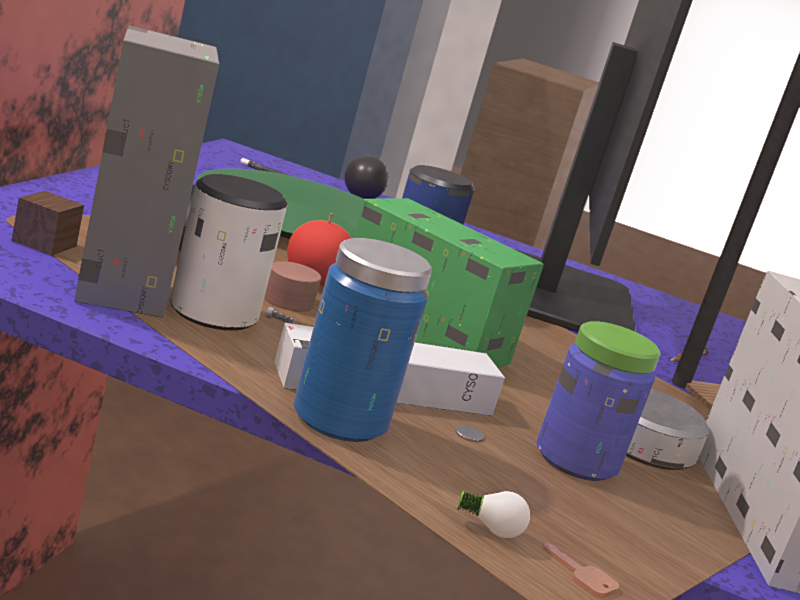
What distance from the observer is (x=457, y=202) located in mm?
1053

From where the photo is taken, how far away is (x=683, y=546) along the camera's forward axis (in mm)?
747

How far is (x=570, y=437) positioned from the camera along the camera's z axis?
0.791 m

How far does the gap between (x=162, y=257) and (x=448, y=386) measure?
0.797 ft

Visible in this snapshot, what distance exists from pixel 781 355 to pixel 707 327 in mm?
238

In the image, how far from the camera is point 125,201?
32.65 inches

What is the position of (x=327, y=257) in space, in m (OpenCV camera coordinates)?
(-0.067, -0.039, 1.011)

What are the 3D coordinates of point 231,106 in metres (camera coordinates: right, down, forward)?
(-0.359, -0.413, 2.338)

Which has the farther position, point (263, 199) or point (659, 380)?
point (659, 380)

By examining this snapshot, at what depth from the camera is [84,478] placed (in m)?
1.725

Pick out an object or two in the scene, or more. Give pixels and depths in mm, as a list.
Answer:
- coin [469, 433]: 819 mm
- cylinder [292, 286]: 953 mm

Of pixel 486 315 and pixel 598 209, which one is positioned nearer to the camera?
pixel 486 315

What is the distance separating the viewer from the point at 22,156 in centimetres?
126.5

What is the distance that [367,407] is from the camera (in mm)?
744

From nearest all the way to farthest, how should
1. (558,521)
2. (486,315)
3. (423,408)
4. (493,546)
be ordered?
(493,546) → (558,521) → (423,408) → (486,315)

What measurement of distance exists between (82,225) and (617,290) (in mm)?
615

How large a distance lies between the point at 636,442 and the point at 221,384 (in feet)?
1.060

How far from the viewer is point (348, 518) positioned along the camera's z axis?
81.56 inches
